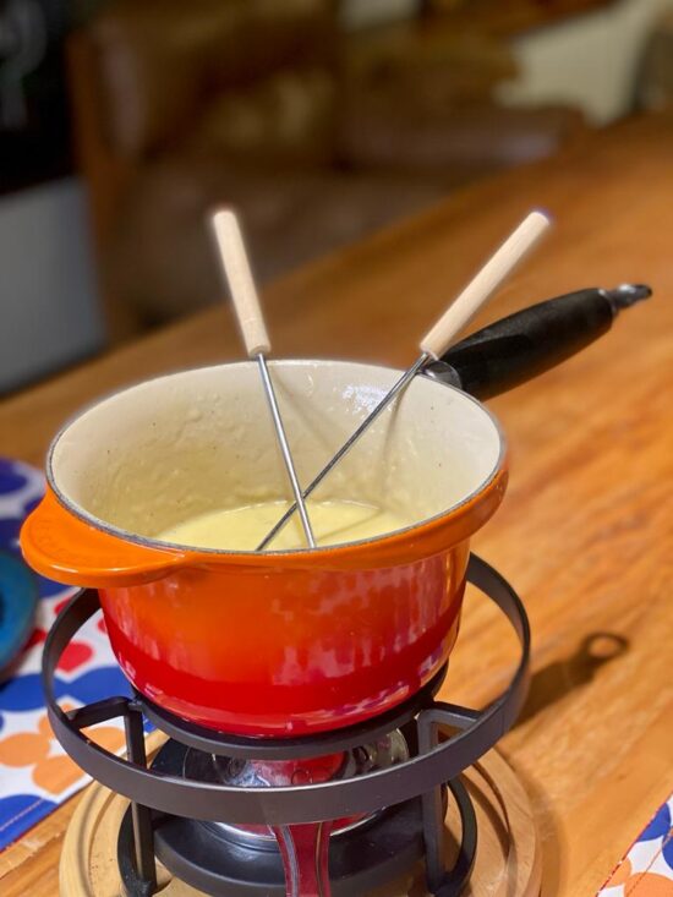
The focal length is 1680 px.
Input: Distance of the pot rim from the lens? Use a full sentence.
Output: From the viewpoint of this photo, the pot rim is 66.3 cm away.
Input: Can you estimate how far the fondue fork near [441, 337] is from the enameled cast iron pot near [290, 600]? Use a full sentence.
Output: distance from the enameled cast iron pot near [290, 600] to the fondue fork near [441, 337] is roughly 16.7 cm
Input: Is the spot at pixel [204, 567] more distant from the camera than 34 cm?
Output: Yes
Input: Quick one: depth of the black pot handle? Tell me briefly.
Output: The black pot handle sits 82.9 cm from the camera.
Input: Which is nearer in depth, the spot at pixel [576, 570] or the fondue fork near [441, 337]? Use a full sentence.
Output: Measured from the camera, the closer of the spot at pixel [576, 570] and the fondue fork near [441, 337] is the fondue fork near [441, 337].
